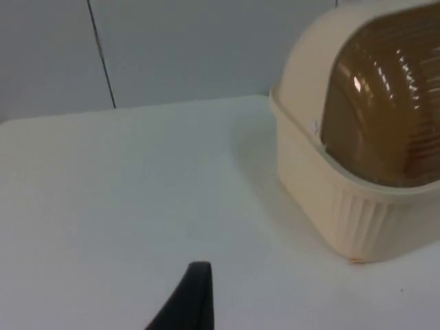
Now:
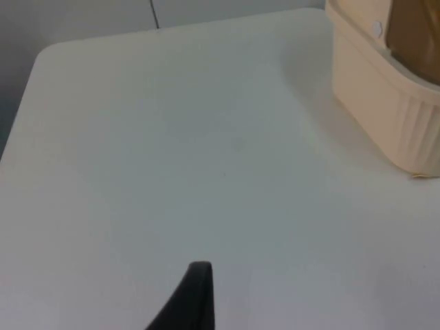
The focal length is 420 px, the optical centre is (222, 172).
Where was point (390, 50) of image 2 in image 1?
[325, 146]
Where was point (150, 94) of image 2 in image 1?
[102, 172]
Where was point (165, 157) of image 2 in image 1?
[112, 238]
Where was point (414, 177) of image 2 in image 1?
[353, 262]
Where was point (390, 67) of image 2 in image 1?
[324, 162]
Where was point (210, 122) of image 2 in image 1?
[160, 202]
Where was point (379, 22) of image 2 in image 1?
[314, 121]
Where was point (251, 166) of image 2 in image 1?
[199, 249]
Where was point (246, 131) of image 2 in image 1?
[195, 212]
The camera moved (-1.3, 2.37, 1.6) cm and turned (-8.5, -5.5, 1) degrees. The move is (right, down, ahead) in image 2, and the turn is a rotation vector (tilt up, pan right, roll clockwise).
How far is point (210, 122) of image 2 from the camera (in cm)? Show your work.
Same point in image 1: (160, 202)
Lens distortion: small
With the camera's turn undone = (160, 202) rotated by (8.5, 5.5, -1) degrees = (201, 140)
Disparity in y = 140 - 122 = 18 px
Pixels from centre = 140 - 172 = -32 px
Depth = (focal length * move down - pixels from centre * move ahead) / disparity = (420 * 2.37 - (-32) * 1.6) / 18 = (995.4 - (-51.2)) / 18 = 1046.6 / 18 = 58.1 cm
